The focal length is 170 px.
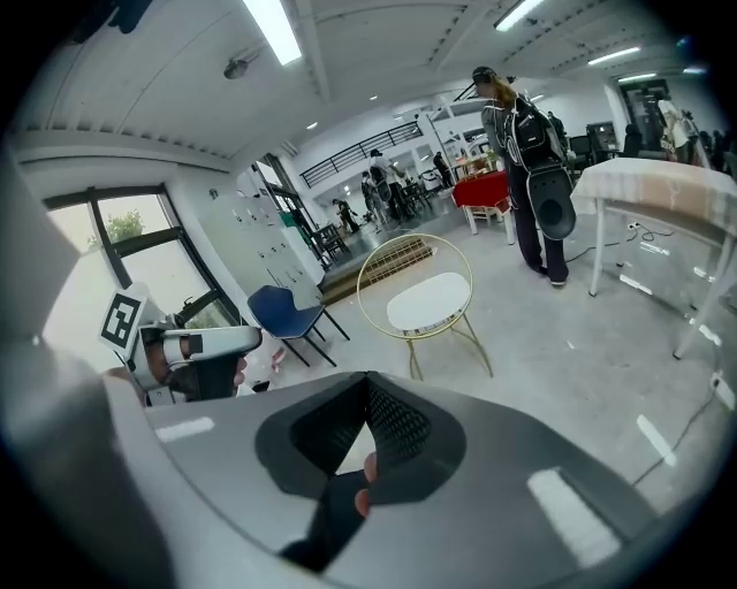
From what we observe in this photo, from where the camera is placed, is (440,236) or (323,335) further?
(440,236)

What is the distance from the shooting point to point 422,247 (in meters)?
2.442

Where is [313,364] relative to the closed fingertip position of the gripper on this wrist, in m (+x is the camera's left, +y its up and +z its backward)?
(0.520, -0.664, -1.432)

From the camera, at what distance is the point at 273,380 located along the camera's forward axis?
140.4cm

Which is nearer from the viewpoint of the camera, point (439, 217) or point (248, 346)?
point (248, 346)

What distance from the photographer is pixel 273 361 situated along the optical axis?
1.446 metres

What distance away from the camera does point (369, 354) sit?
1333 mm

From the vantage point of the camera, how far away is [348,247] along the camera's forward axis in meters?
4.222

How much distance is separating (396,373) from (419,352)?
0.690ft

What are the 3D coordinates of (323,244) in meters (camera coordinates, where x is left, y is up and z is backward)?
(0.997, 0.961, -3.627)

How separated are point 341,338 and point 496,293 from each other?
57.02 inches

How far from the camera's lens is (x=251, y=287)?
1733 millimetres

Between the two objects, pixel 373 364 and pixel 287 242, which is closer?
pixel 373 364

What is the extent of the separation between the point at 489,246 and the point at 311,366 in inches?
91.66

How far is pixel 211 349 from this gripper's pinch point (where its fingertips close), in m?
0.151

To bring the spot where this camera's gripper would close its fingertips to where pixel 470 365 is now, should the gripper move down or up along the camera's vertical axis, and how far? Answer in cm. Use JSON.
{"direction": "down", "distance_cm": 38.4}

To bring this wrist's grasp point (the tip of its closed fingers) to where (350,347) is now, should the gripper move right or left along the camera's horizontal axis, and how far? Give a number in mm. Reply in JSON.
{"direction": "left", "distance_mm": 159}

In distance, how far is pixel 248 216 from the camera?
165.1 cm

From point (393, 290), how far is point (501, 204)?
4.896 ft

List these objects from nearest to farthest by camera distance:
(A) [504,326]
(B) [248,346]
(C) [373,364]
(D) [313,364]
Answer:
(B) [248,346] → (A) [504,326] → (C) [373,364] → (D) [313,364]

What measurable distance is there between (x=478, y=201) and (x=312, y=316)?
84.97 inches

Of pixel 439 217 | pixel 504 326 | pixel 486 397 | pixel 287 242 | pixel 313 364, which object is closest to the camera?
pixel 486 397

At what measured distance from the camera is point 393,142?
5.691 metres

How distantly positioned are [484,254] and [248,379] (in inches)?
104.37

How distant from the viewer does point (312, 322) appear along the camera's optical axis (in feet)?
4.377

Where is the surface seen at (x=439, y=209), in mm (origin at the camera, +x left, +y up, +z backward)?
(-1462, 1651, -3312)

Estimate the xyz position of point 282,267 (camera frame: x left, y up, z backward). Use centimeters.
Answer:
(105.3, 26.1, -198.4)
